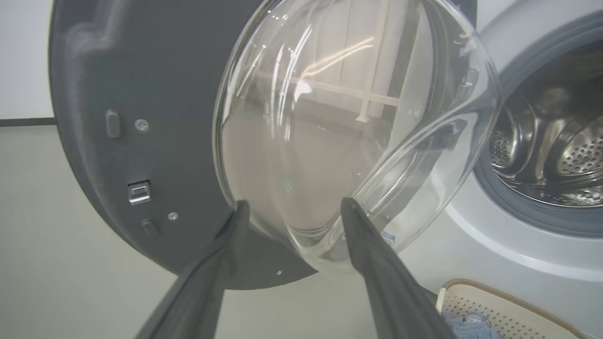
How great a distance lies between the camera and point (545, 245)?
1.275ft

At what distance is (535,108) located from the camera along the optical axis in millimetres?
343

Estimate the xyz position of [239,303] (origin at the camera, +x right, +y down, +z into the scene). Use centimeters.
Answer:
(-13.8, 31.6, 52.4)

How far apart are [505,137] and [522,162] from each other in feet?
0.169

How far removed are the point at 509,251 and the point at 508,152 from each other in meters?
0.191

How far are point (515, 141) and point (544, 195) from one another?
103 millimetres

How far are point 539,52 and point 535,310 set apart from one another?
1.547 feet

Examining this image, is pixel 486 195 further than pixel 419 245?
No

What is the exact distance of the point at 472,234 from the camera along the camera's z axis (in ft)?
1.470

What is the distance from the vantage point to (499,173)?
39.1 centimetres

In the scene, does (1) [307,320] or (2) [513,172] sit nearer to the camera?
(2) [513,172]

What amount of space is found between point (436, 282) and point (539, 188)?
1.004 feet

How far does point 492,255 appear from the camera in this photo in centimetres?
44.2

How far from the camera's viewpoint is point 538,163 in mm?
368

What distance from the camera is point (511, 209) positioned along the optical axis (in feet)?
1.314

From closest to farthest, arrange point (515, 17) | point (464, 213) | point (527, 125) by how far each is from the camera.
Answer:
point (515, 17), point (527, 125), point (464, 213)

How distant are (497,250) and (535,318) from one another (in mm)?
158

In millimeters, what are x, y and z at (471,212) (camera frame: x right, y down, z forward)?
(325, 93, 437)

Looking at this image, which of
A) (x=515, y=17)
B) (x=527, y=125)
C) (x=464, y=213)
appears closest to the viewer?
(x=515, y=17)

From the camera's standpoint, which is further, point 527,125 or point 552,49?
point 527,125

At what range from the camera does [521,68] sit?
0.315 metres

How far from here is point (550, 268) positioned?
0.390 metres

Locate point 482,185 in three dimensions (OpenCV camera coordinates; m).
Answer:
(0.324, 0.038, 0.409)
